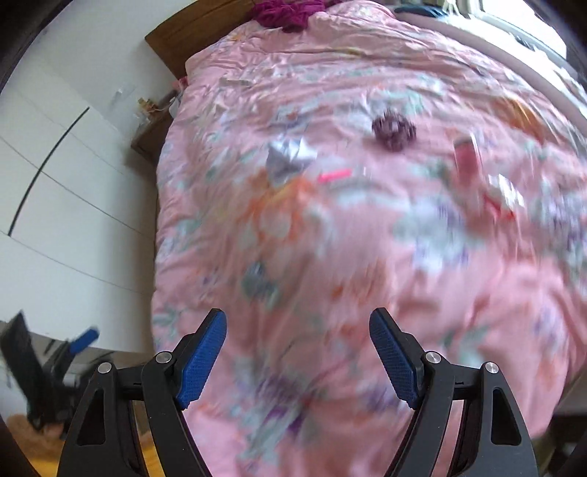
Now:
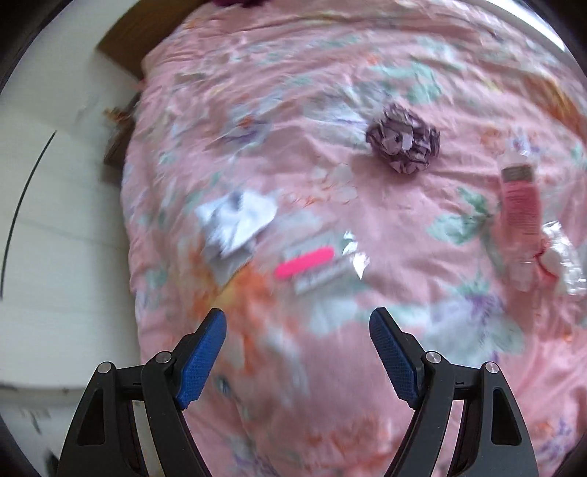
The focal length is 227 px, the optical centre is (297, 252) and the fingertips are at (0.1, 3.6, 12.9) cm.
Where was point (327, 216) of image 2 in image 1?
[348, 160]
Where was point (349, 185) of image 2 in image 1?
[361, 149]
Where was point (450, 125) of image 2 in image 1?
[426, 127]
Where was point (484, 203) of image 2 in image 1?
[444, 164]
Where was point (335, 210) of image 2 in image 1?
[352, 159]
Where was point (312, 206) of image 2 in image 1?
[339, 155]
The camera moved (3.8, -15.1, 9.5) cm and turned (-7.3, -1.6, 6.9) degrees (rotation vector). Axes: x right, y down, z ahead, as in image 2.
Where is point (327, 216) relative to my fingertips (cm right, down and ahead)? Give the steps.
Match in image 1: (348, 160)
Lens distortion: too large to triangulate
Estimated depth ≈ 19.2 cm
Right of the camera = (x - centre x) · depth / focal length = (327 - 297) · 19.2 / 227 = 2.5 cm
Down from the camera = (y - centre y) · depth / focal length = (216 - 252) · 19.2 / 227 = -3.0 cm
From the fingertips = (right, down, depth) - fingertips = (2.5, -3.0, 19.2) - (0.1, 3.6, 12.9) = (2.4, -6.6, 6.3) cm
Between the fingers? no
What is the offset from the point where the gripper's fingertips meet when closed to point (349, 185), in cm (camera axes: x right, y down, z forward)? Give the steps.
Match in image 1: (361, 149)
Lens distortion: too large to triangulate
Estimated depth ≈ 20.3 cm
Right of the camera ≈ 4.9 cm
Down from the camera ≈ -6.3 cm
From the fingertips = (right, down, depth) - fingertips = (4.9, -6.3, 20.3) - (0.1, 3.6, 12.9) = (4.8, -9.9, 7.4) cm
Between the fingers? no
